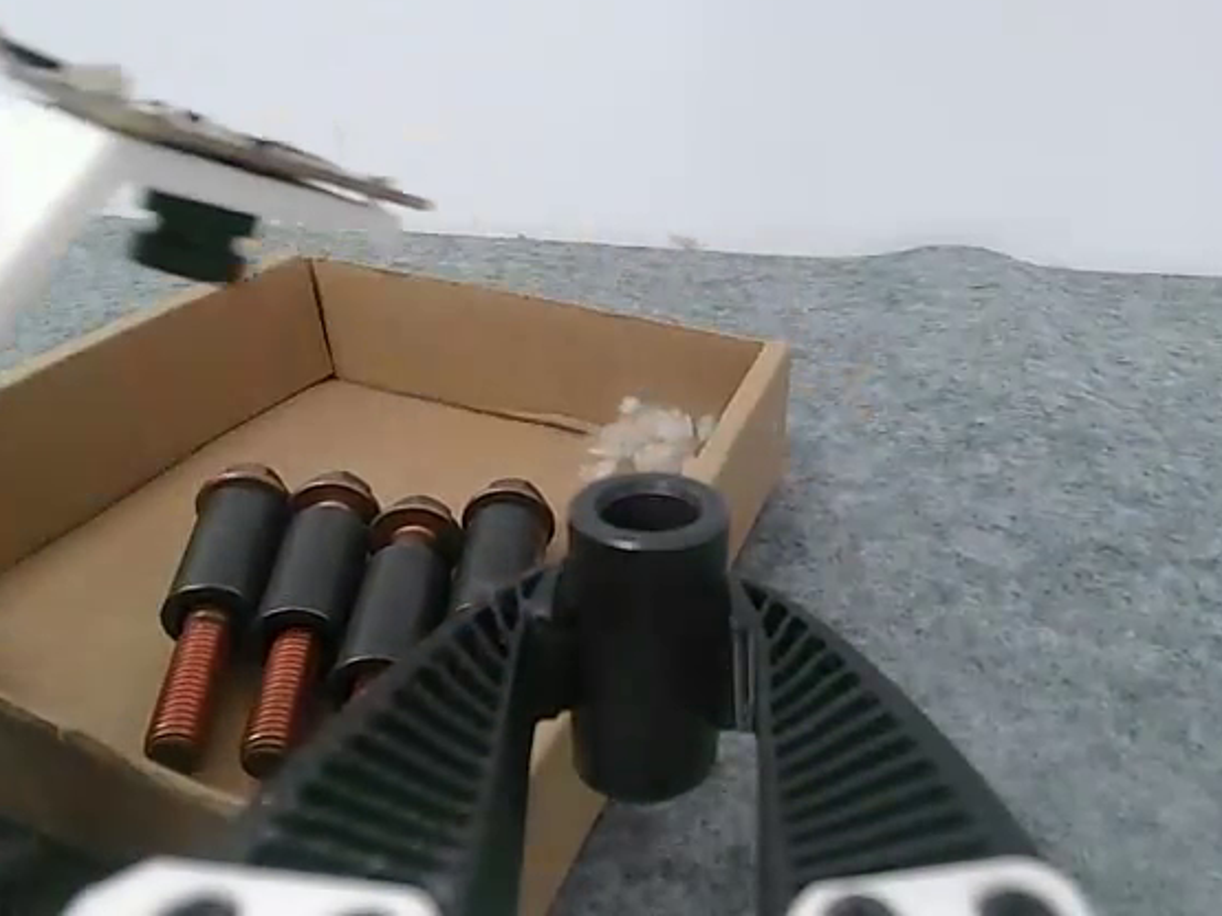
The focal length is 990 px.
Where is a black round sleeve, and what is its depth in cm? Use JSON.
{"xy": [648, 688], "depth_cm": 11.0}
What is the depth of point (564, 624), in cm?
11.2
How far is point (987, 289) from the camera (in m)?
0.381
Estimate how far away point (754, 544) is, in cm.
24.4
